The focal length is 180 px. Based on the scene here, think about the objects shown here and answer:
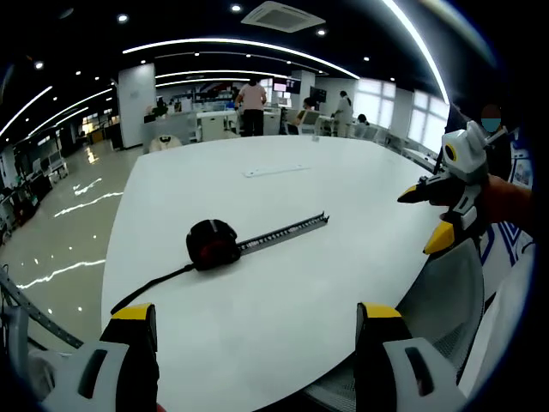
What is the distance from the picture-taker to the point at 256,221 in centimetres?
42.9

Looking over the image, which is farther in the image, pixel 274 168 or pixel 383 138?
pixel 383 138

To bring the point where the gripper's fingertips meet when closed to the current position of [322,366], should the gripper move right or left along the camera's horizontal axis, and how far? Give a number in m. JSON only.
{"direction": "right", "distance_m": 0.079}

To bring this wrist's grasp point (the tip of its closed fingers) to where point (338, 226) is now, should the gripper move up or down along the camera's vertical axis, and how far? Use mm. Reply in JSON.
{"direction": "up", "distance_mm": 35}

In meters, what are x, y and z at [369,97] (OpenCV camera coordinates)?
(3.547, -4.026, 4.376)

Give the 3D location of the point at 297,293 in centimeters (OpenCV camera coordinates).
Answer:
(5.6, 12.7, 28.3)

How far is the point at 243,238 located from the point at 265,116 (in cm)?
365.8

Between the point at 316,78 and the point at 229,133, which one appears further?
the point at 316,78

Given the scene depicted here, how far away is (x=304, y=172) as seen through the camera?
0.699 metres

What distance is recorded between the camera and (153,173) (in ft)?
2.081

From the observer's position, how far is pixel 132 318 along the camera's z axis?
6.2cm

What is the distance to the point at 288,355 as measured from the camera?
198 mm

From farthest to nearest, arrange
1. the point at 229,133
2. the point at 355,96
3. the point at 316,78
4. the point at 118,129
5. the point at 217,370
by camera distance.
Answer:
the point at 316,78, the point at 355,96, the point at 118,129, the point at 229,133, the point at 217,370

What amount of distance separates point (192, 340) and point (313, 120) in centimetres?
359.8

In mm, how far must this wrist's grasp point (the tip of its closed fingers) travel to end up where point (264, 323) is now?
158

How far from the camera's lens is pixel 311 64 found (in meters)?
4.540

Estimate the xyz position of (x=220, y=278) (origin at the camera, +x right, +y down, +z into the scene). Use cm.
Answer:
(-7.5, 10.6, 29.7)

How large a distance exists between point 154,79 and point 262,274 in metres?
6.155

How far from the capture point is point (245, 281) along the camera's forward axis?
29.7 centimetres

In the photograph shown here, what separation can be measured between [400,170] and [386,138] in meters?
4.590

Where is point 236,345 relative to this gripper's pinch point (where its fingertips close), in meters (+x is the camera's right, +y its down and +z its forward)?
(-0.042, 0.121, 0.092)

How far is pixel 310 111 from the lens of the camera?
283.1 cm

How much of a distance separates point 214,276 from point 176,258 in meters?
0.090

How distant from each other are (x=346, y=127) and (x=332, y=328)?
15.048 feet

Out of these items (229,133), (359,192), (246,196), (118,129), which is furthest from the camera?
(118,129)

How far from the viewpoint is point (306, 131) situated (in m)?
3.139

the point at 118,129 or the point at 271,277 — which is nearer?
the point at 271,277
